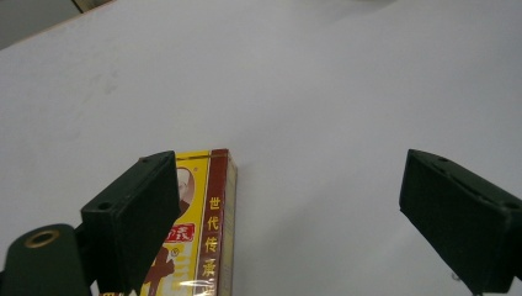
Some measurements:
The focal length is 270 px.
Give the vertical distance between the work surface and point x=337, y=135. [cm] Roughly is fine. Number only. 0
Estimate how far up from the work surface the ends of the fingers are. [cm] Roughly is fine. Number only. 5
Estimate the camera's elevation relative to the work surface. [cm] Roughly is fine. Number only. 15
